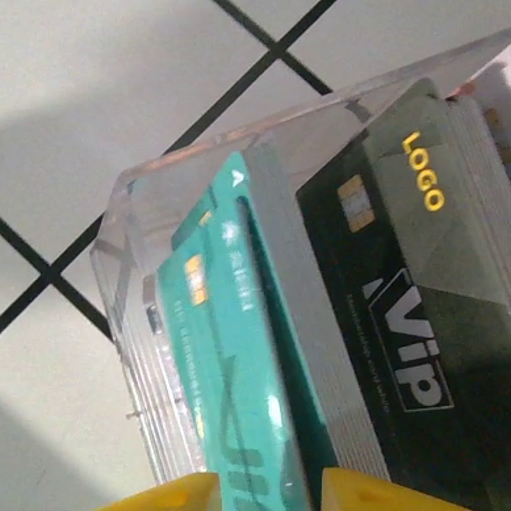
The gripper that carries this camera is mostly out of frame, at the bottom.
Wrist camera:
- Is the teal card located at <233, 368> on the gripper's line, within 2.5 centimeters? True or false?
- true
